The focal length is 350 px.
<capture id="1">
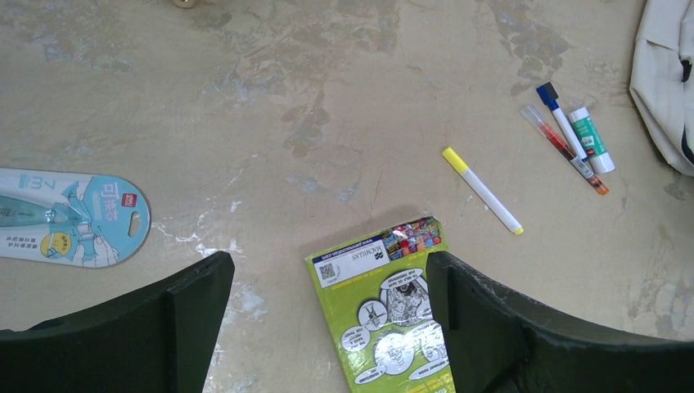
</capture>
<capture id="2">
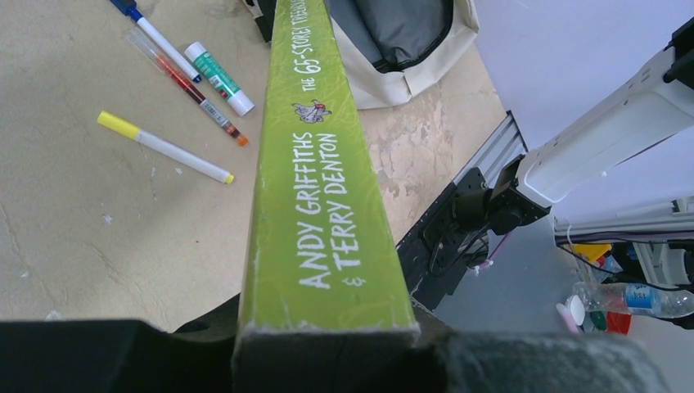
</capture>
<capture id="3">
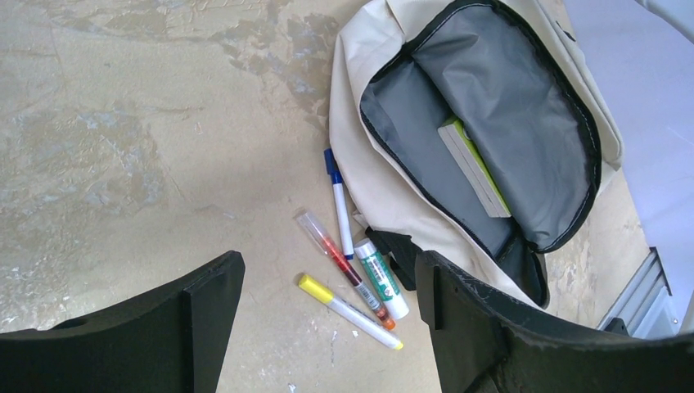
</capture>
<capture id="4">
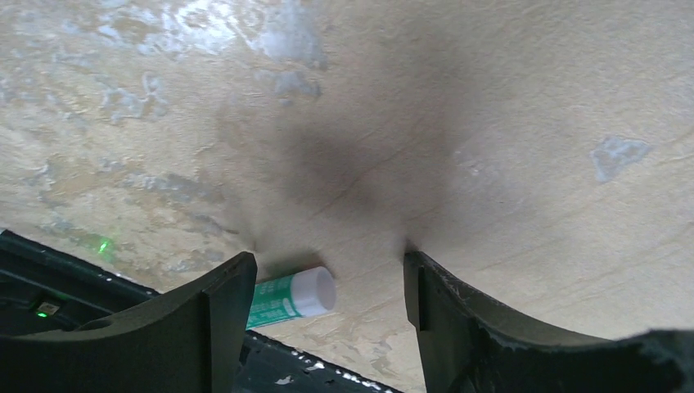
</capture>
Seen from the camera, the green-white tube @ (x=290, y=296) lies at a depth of 14.8 cm.
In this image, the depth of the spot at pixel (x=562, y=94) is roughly 10.3 cm.
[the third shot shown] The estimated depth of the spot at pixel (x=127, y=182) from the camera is 24.9 cm.
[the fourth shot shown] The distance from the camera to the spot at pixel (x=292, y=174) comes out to 12.9 cm.
